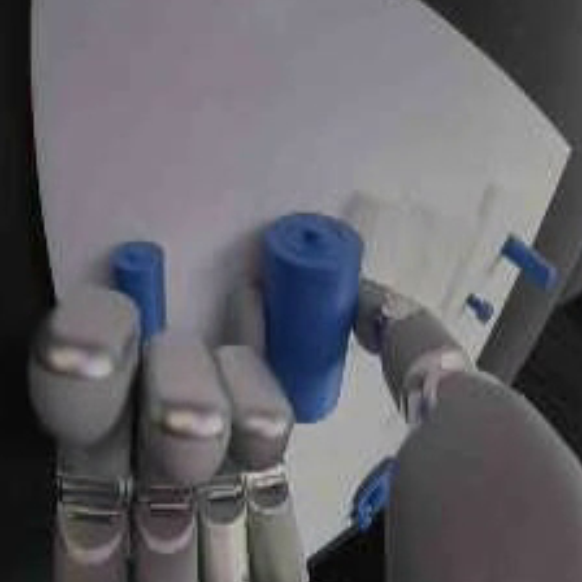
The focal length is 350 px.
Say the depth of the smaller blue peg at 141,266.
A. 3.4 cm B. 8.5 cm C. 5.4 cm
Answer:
B
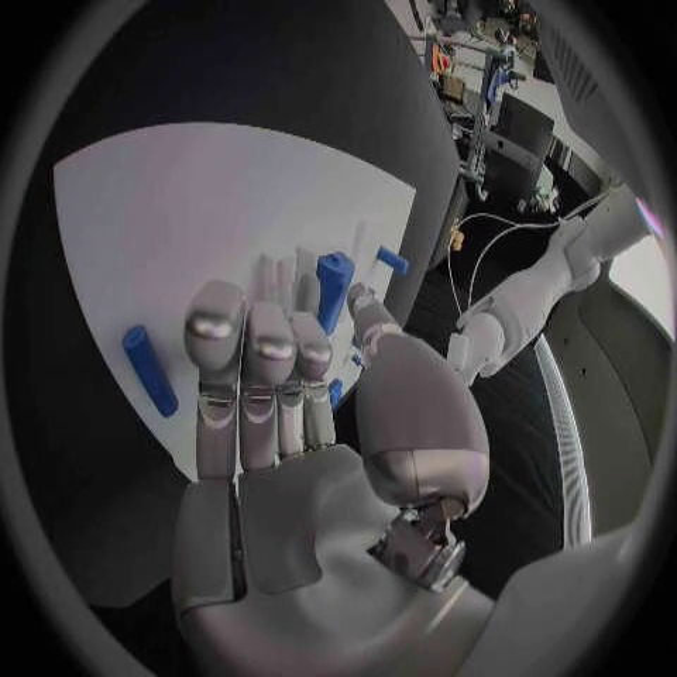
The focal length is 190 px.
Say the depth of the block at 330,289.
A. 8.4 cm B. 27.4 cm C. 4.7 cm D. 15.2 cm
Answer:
D
